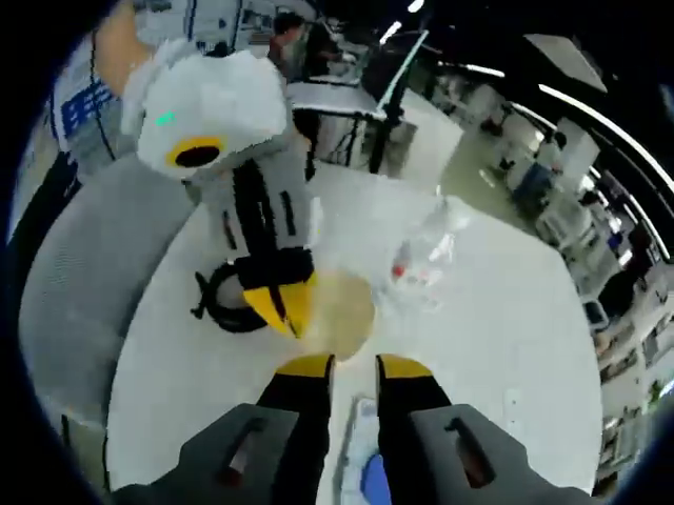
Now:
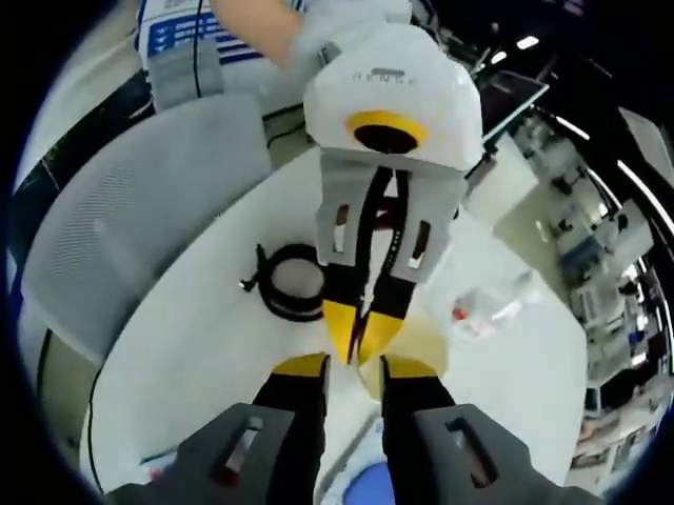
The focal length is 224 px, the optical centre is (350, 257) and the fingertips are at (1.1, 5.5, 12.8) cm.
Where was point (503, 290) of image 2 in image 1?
[431, 230]
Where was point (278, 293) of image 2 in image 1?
[226, 310]
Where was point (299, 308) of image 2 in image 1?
[248, 317]
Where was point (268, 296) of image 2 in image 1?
[218, 316]
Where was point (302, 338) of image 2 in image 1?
[262, 343]
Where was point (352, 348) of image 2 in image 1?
[286, 325]
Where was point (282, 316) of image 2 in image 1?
[236, 330]
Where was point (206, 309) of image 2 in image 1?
[171, 346]
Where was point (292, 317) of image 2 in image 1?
[244, 328]
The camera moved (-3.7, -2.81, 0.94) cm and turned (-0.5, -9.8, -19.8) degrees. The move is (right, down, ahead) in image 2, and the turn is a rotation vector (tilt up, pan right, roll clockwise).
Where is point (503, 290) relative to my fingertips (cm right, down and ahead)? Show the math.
In image 1: (431, 230)
Lens distortion: too large to triangulate
Depth by eye ≈ 18.9 cm
Right of the camera ≈ 15.8 cm
Down from the camera ≈ 3.5 cm
From the fingertips = (right, down, depth) - fingertips = (15.8, 3.5, 18.9) - (1.1, 5.5, 12.8) = (14.7, -2.0, 6.1) cm
Is that point where the fingertips would close? no
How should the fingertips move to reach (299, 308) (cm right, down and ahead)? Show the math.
In image 1: (248, 317)
Lens distortion: small
Corrected for the turn = (248, 317) rotated by (0.5, 9.8, 19.8) degrees = (278, 282)
Parallax in y = 282 - 308 = -26 px
Pixels from centre = 282 - 257 = 25 px
Depth = (focal length · move down - pixels from centre · move ahead) / parallax = (224 · (-2.81) - 25 · 0.94) / (-26) = (-629.44 - 23.5) / (-26) = -652.94 / (-26) = 25.1 cm
Right of the camera ≈ -5.9 cm
Down from the camera ≈ 6.0 cm
From the fingertips = (right, down, depth) - fingertips = (-5.9, 6.0, 25.1) - (1.1, 5.5, 12.8) = (-7.0, 0.5, 12.3) cm
Is that point where the fingertips would close? no
